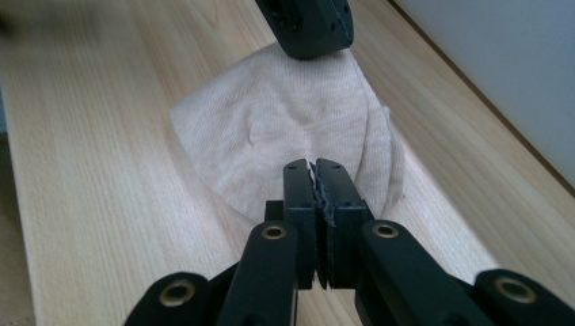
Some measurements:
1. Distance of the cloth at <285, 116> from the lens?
around 10.2 cm
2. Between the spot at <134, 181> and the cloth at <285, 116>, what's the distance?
around 8.4 cm
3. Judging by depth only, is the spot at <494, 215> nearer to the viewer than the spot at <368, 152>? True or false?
false
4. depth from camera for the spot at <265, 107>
around 10.4 cm
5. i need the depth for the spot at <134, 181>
around 13.8 cm
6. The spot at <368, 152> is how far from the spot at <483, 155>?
around 7.1 cm
